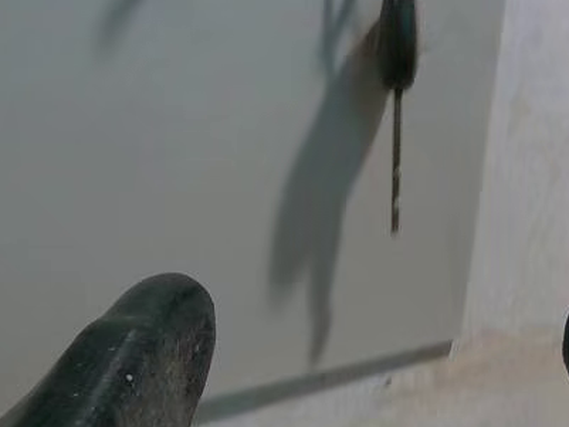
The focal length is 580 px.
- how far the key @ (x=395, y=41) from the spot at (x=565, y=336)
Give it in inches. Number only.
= 4.3
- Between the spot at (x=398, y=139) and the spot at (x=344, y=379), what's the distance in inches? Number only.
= 3.8
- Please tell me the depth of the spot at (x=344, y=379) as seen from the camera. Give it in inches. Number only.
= 8.9
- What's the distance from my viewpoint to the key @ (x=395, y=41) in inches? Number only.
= 6.9
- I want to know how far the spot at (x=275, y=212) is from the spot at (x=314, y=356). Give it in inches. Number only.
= 2.4
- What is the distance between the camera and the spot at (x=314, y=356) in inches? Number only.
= 8.4
